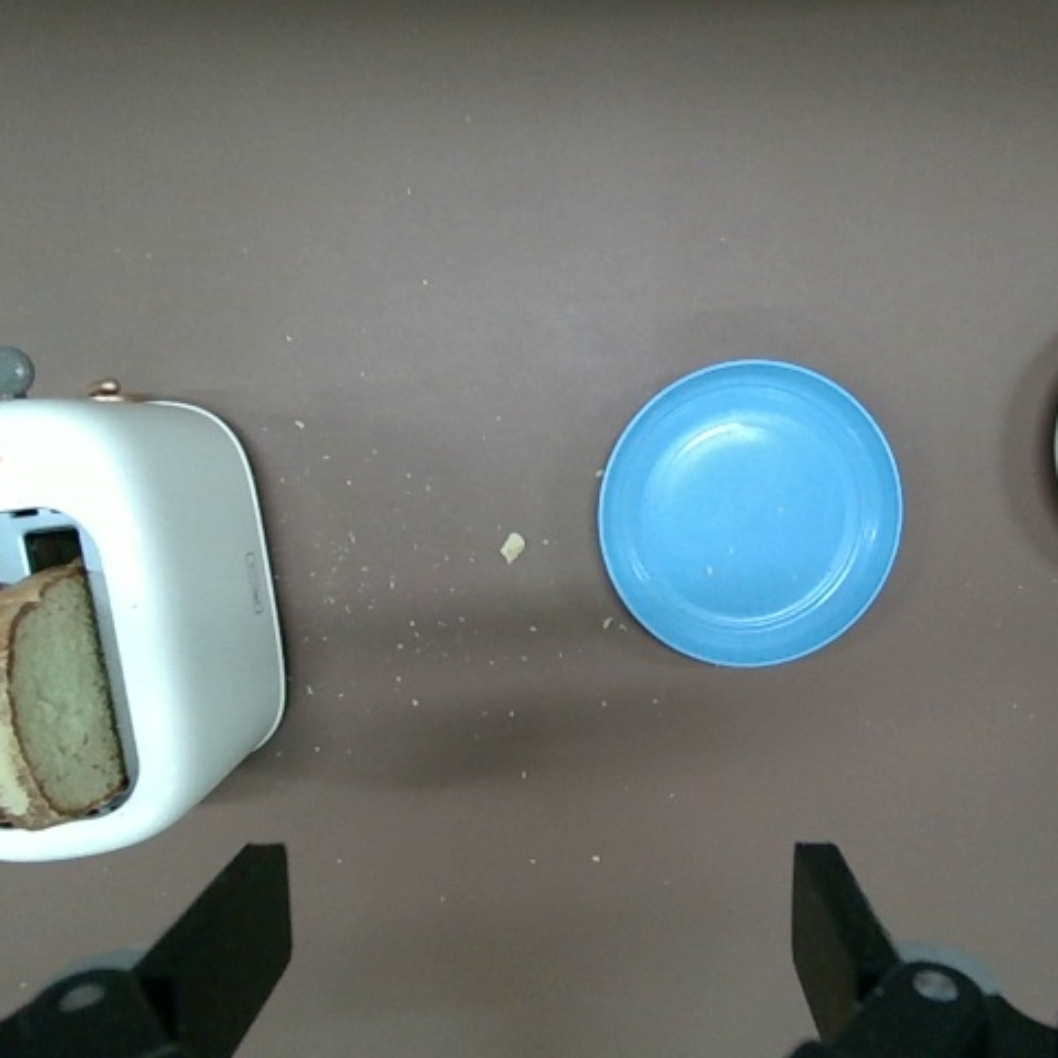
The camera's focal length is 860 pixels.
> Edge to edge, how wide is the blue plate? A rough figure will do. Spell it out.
Twenty centimetres.
